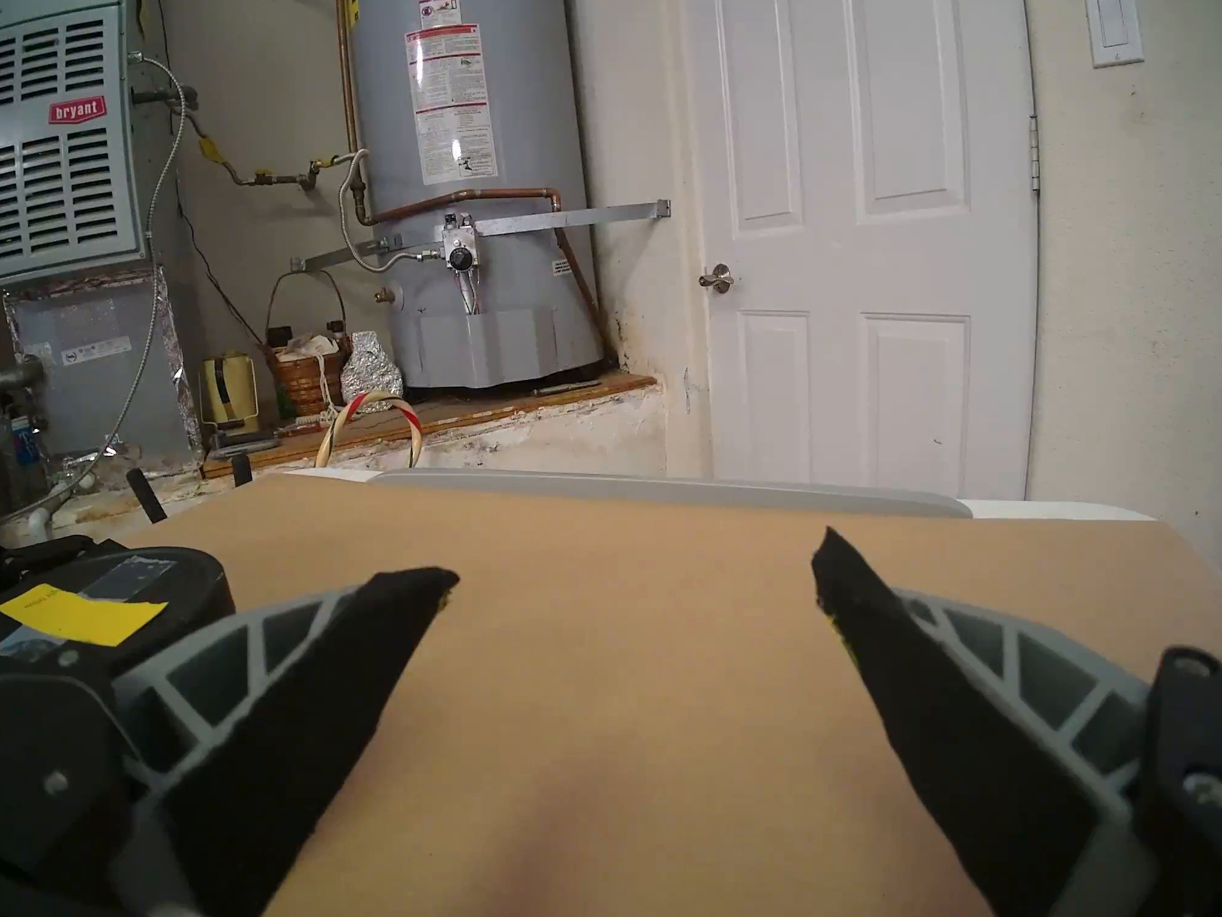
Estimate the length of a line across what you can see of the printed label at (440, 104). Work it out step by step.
Real size ≈ 19.2 cm
Edge pixels: (412, 108), (488, 98)
Size in pixels = √((488 − 412)² + (108 − 98)²) = 77 px
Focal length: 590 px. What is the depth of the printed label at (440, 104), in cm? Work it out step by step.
Depth = focal length × real size / size in pixels = 590 × 19.2 / 77 = 147.1 cm
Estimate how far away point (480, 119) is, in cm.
142.3
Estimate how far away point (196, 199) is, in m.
1.55
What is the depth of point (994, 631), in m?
0.08
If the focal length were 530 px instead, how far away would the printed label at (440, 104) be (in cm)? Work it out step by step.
Depth = focal length × real size / size in pixels = 530 × 19.2 / 77 = 132.2 cm
